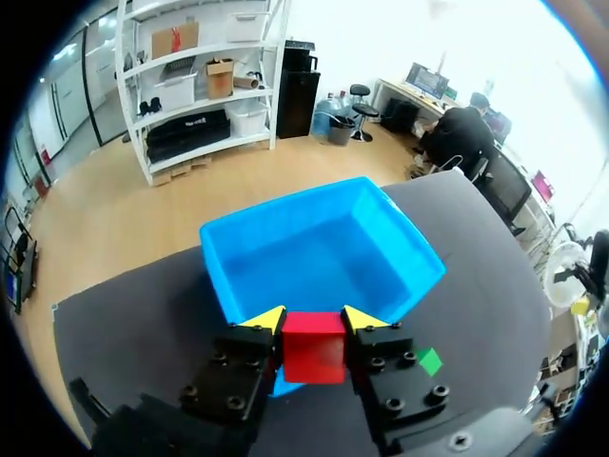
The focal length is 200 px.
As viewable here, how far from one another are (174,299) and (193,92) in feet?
4.370

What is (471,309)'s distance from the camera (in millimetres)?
245

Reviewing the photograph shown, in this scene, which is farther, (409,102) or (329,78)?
(409,102)

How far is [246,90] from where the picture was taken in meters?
1.100

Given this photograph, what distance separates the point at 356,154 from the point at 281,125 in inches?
30.15

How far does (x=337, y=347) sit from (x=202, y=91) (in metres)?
1.594

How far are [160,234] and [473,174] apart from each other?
241.7 cm

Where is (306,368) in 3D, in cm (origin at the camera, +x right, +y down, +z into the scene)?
(-0.3, 6.7, 8.3)

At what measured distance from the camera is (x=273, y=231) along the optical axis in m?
0.239

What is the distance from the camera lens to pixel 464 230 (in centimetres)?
35.8

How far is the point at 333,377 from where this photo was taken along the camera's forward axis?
8.2 cm

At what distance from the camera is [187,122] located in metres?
1.188

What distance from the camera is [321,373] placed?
0.082 meters

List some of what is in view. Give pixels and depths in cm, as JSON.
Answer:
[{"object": "small red cube", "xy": [314, 349], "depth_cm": 8.5}]

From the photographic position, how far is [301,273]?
9.48 inches

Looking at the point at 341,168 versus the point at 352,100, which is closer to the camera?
the point at 341,168

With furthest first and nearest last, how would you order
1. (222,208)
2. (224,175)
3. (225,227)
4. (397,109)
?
(397,109)
(224,175)
(222,208)
(225,227)

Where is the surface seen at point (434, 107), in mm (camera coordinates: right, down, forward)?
(1322, -1379, 1575)
